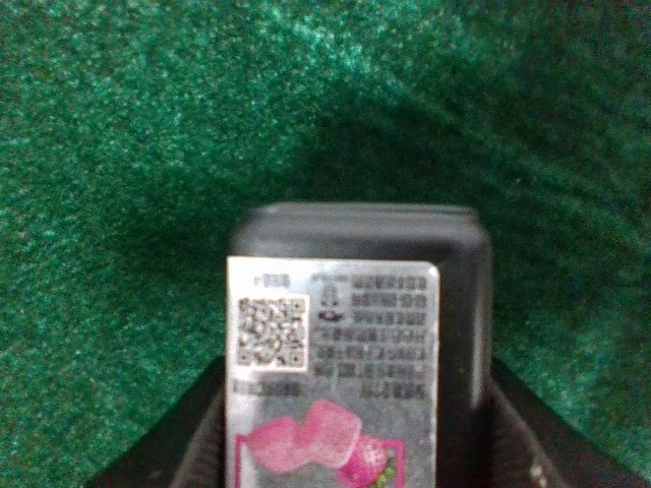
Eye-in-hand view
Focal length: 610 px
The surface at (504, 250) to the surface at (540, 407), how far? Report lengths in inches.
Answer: Just about 2.4 inches.
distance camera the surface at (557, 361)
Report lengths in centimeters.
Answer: I'd estimate 16.0 centimeters.
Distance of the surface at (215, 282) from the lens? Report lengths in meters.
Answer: About 0.146 meters.
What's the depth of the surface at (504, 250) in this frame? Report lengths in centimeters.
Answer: It's 15.4 centimeters away.
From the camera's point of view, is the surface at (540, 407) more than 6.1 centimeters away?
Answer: yes
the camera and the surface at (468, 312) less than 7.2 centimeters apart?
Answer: no
